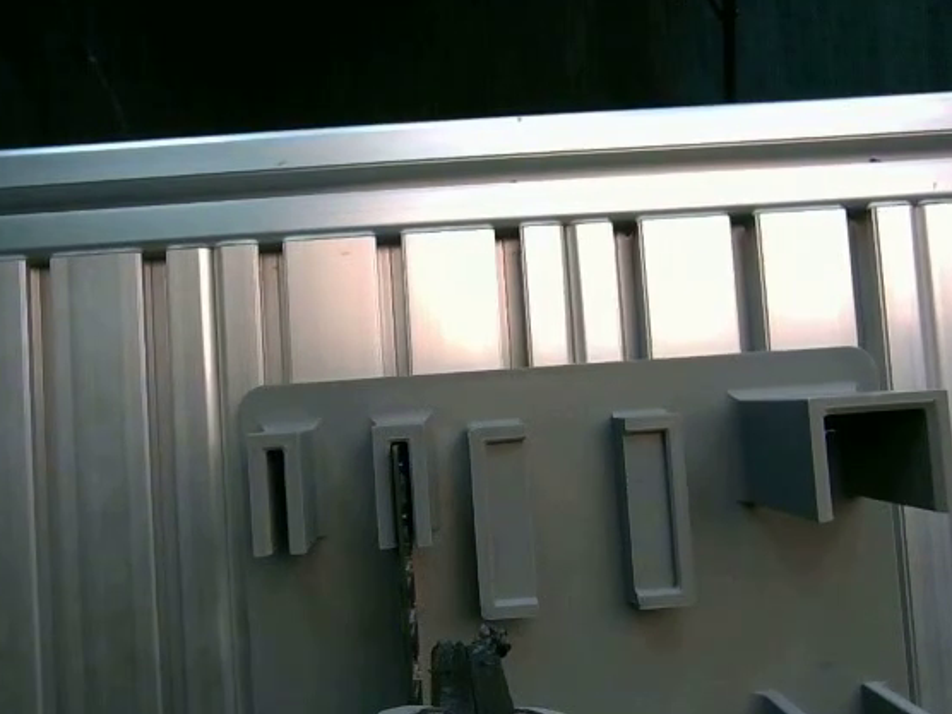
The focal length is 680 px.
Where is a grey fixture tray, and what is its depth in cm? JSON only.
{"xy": [673, 529], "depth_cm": 20.5}
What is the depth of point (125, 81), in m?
1.028
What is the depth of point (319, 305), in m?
0.225
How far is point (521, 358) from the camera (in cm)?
22.6
